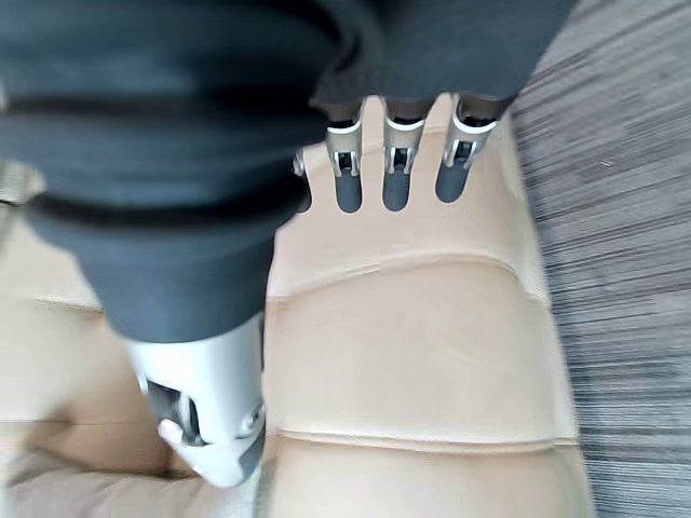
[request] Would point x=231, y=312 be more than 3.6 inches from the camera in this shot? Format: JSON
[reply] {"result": false}
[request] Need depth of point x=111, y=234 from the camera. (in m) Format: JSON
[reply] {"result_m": 0.048}
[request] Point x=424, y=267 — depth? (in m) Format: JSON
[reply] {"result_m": 0.388}
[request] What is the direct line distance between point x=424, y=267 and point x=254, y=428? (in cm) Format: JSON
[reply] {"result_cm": 33.3}
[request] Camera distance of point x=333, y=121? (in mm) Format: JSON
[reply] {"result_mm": 136}
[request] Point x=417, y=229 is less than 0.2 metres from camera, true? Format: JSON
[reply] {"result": false}
